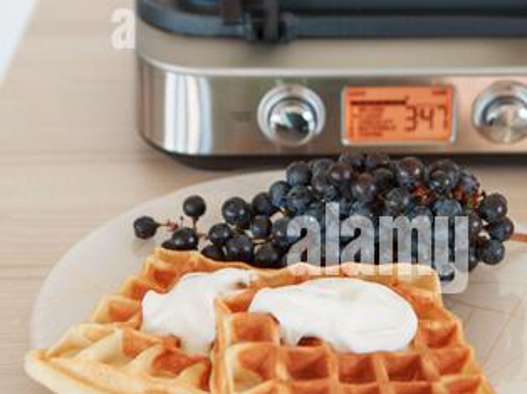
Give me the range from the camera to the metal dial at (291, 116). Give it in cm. 103.5
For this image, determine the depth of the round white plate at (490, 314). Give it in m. 0.903
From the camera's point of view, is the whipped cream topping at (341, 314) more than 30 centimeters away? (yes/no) yes
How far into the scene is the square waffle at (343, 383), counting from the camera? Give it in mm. 820
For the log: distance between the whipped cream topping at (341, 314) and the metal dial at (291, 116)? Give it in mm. 229
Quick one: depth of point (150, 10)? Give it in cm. 105.5
